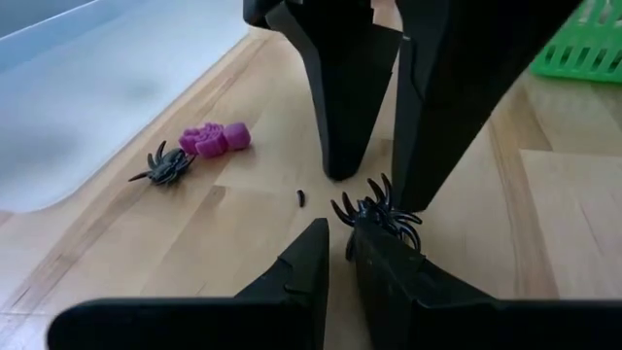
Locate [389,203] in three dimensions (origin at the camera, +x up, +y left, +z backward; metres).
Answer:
(-0.009, -0.027, -0.115)

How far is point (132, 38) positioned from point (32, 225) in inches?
8.76

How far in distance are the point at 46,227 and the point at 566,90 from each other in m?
0.262

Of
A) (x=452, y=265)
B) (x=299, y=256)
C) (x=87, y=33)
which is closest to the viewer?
(x=299, y=256)

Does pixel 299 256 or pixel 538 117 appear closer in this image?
pixel 299 256

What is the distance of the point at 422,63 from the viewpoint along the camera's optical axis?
7.9 centimetres

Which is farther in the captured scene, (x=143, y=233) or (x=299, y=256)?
(x=143, y=233)

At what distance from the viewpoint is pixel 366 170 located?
0.139m

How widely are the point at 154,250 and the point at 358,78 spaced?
10.9cm

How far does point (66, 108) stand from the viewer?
210mm

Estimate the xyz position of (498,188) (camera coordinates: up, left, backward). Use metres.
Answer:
(-0.004, -0.073, -0.124)

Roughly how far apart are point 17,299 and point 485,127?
0.205m

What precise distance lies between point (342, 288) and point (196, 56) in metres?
0.220

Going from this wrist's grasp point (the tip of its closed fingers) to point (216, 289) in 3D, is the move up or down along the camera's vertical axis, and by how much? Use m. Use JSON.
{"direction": "down", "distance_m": 0.019}

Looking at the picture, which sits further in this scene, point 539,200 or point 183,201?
point 183,201

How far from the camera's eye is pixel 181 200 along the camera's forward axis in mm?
139

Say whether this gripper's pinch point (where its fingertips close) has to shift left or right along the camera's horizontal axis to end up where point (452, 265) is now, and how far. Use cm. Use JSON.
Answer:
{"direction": "right", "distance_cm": 3.5}

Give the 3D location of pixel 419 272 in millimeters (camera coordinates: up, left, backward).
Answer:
(-20, -23, -68)

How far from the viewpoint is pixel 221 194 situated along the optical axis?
13.9cm

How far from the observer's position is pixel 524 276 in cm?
9.8

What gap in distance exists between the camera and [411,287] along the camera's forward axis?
0.062 meters

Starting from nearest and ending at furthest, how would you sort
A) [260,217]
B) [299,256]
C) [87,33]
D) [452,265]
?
[299,256], [452,265], [260,217], [87,33]

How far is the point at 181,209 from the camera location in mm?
135

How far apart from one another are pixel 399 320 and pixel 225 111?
159 mm

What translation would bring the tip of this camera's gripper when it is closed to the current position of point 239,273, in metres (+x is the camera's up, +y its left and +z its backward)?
(-0.014, 0.036, 0.000)

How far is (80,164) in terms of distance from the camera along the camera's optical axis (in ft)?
0.532

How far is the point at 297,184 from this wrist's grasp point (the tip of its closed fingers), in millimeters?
37
